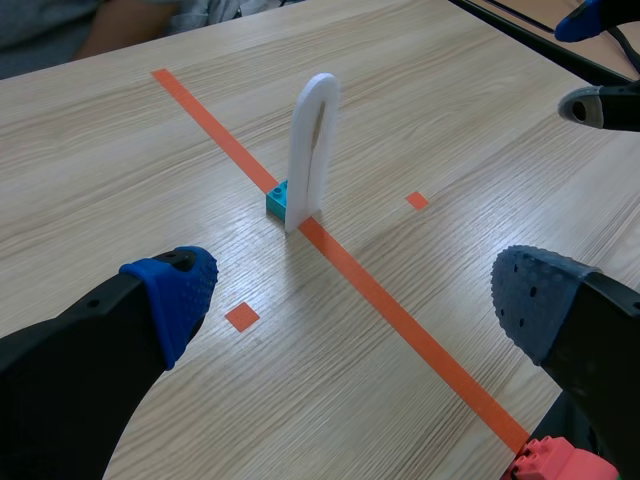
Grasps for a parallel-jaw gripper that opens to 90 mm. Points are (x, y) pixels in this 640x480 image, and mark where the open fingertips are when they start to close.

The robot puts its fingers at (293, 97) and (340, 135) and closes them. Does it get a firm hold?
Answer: Yes

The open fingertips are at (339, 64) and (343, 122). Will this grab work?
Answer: No

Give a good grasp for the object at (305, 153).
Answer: [[287, 136], [339, 101]]

